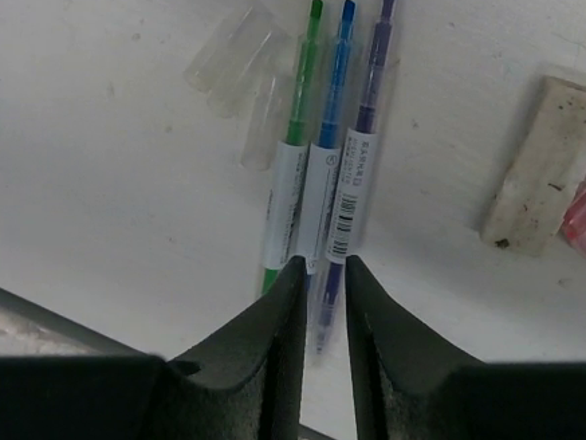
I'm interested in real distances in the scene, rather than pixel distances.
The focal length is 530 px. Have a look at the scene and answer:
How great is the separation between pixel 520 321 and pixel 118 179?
0.511 ft

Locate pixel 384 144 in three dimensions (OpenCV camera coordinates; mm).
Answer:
(30, -25, 168)

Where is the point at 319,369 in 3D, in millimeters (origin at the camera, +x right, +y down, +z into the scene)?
(11, 60, 217)

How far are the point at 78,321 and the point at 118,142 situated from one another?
0.299 ft

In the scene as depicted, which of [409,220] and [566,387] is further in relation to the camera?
[409,220]

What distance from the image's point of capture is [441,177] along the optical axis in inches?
6.64

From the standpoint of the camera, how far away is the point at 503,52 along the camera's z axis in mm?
146

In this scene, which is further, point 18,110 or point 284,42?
point 18,110

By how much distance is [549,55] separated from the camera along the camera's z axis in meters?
0.143

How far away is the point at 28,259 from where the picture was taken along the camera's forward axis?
230 millimetres

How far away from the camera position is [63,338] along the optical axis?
24.2 centimetres

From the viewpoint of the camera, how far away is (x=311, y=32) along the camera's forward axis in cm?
15.6

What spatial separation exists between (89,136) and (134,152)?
0.060 ft

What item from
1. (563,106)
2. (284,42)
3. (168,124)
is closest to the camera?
(563,106)

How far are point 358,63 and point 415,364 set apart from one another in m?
0.107

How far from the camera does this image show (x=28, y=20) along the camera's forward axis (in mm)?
181

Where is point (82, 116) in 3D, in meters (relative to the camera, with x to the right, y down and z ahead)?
(-0.075, -0.037, 0.192)

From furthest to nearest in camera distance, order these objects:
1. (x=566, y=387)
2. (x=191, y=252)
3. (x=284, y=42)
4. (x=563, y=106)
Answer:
(x=191, y=252) > (x=284, y=42) > (x=563, y=106) > (x=566, y=387)

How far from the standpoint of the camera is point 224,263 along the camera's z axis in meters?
0.206

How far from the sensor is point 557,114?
14.0 cm

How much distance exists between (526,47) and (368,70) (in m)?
0.046

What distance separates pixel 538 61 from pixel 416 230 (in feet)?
0.218

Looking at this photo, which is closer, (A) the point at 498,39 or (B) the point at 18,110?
(A) the point at 498,39
